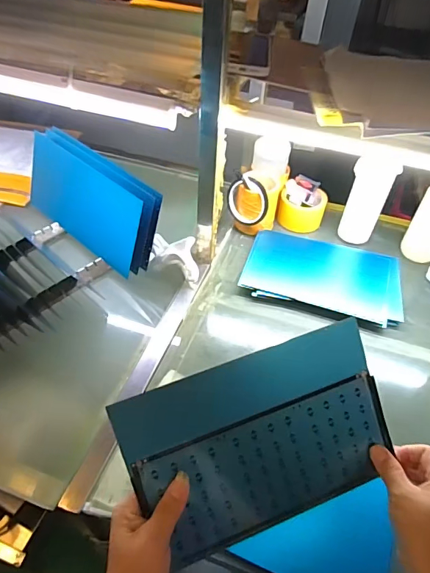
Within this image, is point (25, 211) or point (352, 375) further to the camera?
point (25, 211)

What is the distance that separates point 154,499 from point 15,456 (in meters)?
0.341

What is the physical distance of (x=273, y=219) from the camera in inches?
34.65

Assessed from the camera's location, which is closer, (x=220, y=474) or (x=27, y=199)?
(x=220, y=474)

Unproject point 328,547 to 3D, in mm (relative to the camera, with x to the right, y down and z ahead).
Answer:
(140, 321, 477)

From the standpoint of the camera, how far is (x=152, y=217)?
0.688 m

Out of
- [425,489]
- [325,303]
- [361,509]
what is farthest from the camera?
[325,303]

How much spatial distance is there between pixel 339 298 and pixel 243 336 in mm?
226

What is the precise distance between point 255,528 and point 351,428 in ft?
0.457

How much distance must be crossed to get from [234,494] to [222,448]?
4.7 cm

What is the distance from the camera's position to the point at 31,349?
628mm

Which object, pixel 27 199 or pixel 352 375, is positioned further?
pixel 27 199

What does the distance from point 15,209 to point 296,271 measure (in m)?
0.601

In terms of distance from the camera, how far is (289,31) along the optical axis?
1570 millimetres

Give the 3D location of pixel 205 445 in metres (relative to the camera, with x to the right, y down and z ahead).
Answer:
(-0.009, 0.149, 0.371)

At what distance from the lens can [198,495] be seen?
364mm

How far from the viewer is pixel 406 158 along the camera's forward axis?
0.756 meters

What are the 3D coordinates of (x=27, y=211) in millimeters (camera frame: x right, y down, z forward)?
(-397, -157, 881)

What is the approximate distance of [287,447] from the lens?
38.9 centimetres

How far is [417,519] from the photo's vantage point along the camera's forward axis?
34.4 cm

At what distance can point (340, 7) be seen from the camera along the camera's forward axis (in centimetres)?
134.8

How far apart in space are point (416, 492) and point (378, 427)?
71mm

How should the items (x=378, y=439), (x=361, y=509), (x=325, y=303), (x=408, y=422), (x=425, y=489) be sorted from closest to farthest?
(x=425, y=489) → (x=378, y=439) → (x=361, y=509) → (x=408, y=422) → (x=325, y=303)
